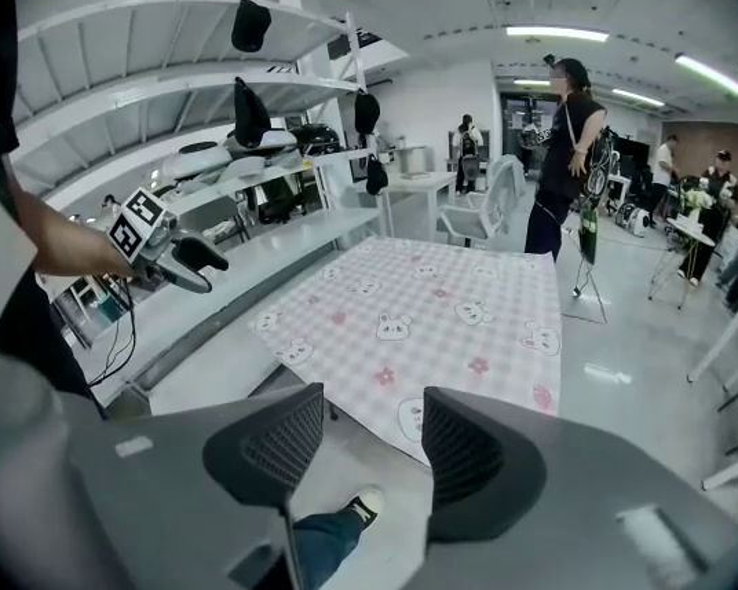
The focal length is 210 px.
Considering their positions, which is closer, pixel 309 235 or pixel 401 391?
pixel 401 391

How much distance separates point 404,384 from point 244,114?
37.38 inches

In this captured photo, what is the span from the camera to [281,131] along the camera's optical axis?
81.2 cm

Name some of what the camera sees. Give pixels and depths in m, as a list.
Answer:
- tablecloth [422,311]: 0.468 m

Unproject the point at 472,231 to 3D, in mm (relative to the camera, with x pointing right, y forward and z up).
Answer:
(731, 1320, 445)

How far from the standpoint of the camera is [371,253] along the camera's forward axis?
2.441ft

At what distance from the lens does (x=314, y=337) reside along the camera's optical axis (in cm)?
46.7

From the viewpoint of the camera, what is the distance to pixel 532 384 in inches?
10.84

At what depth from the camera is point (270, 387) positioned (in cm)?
114.4

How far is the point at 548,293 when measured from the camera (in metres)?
0.416

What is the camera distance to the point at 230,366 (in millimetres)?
1145

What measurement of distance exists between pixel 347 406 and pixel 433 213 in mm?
1400

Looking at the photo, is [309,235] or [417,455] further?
[309,235]

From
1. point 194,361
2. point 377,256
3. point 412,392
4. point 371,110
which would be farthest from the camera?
point 194,361

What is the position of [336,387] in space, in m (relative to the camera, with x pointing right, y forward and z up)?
(-0.059, 0.358, -0.167)

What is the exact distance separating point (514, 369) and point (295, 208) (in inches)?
84.39

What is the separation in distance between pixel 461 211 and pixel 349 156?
0.817m

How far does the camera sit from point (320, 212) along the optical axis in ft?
5.145
